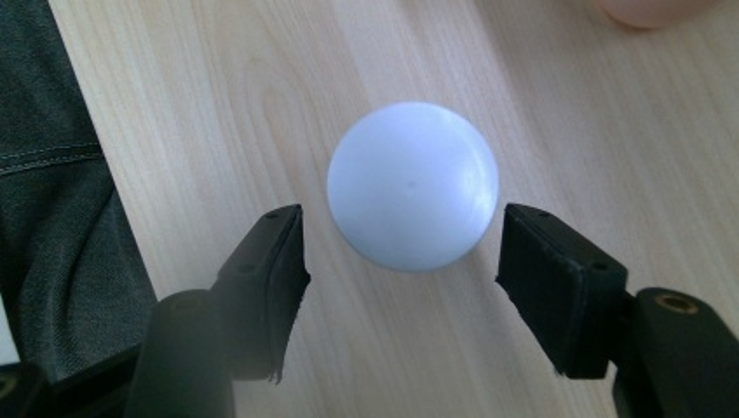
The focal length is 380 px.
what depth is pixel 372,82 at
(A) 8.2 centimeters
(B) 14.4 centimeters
(B) 14.4 centimeters
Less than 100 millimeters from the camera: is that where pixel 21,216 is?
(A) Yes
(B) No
(B) No
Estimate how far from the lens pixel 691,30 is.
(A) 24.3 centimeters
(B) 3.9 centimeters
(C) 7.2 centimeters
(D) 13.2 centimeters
(D) 13.2 centimeters
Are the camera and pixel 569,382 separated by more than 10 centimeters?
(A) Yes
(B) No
(A) Yes
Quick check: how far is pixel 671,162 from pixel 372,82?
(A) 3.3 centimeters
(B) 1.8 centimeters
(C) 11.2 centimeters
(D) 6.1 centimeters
(C) 11.2 centimeters
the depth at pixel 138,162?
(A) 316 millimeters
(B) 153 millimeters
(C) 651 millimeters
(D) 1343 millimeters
(B) 153 millimeters
